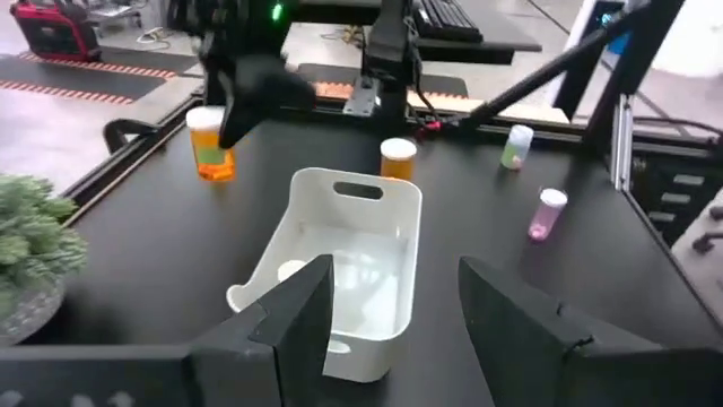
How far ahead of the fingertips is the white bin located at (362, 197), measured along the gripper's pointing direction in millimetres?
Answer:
337 mm
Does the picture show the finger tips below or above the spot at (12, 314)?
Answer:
above
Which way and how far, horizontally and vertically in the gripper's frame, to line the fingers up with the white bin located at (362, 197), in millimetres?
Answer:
15 mm to the left, then 89 mm down
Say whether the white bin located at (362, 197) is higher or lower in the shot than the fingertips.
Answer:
higher
